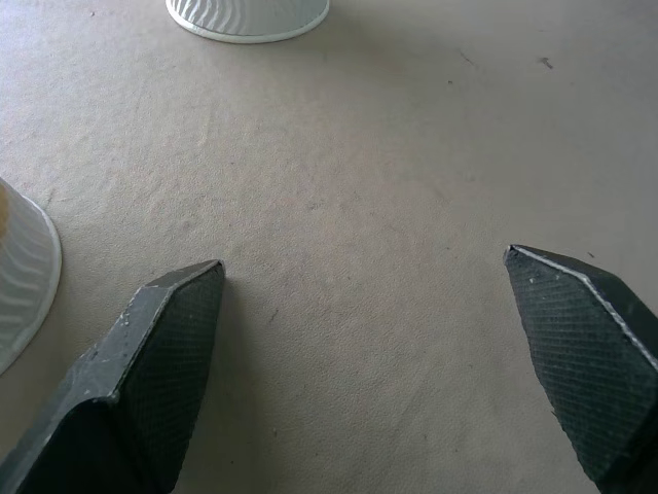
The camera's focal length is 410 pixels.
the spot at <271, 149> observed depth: 129 mm.
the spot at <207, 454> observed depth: 83 mm.
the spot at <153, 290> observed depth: 74 mm.
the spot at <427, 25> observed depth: 178 mm.
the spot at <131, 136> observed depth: 127 mm.
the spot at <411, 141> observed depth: 138 mm.
